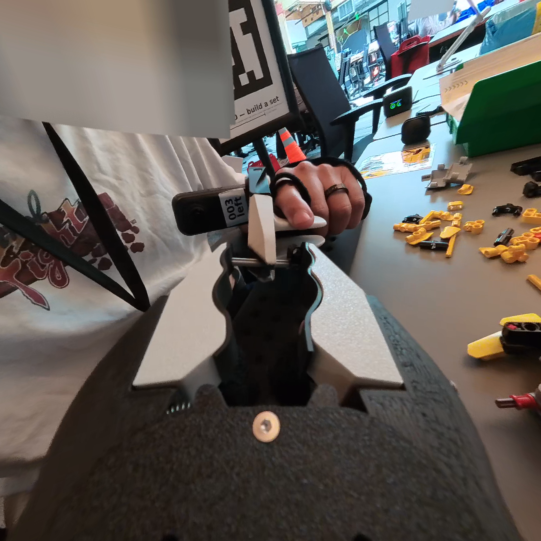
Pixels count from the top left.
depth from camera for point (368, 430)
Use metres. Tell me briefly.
The depth of point (368, 430) is 0.049 meters.
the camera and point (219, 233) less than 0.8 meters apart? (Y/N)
Y
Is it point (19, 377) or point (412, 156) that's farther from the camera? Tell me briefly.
When point (19, 377) and point (412, 156) are compared by camera distance, the farther is point (412, 156).
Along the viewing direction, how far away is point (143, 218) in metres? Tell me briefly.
Point (143, 218) lies at roughly 0.272 meters from the camera.
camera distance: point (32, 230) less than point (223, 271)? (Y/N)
N
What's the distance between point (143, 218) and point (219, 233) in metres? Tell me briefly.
Taking depth into account, point (143, 218) and point (219, 233) are 0.144 meters apart.
